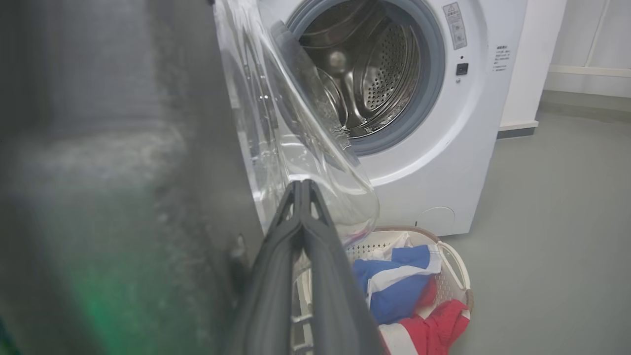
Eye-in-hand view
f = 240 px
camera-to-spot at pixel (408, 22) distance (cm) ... 44
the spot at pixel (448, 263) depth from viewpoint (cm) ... 49
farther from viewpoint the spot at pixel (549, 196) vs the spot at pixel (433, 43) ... spot at pixel (549, 196)
